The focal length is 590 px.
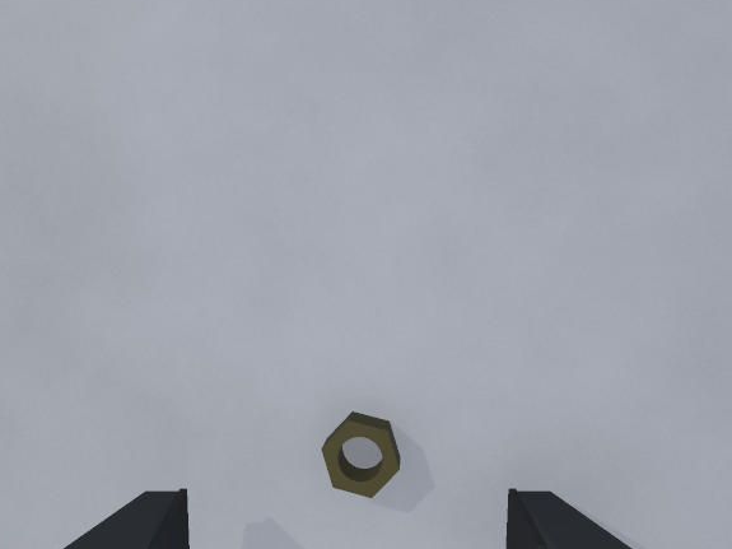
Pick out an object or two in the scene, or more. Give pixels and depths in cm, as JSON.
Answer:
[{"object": "nut", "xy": [349, 471], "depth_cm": 13.9}]

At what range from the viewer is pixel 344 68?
0.464 ft

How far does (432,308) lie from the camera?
0.141 m

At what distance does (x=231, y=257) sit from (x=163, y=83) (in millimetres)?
47

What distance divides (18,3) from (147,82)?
0.041m

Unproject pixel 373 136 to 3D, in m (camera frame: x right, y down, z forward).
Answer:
(0.002, -0.033, 0.141)

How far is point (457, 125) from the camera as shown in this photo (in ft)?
0.457

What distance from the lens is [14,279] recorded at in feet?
0.495

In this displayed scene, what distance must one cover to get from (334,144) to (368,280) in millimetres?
34

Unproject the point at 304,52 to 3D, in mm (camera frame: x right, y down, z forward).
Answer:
(-15, -54, 142)

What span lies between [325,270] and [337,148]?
3.0cm

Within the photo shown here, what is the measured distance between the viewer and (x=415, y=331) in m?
0.142

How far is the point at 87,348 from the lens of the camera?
14.9 cm

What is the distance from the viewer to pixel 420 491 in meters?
0.143

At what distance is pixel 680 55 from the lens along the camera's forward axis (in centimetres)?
13.4
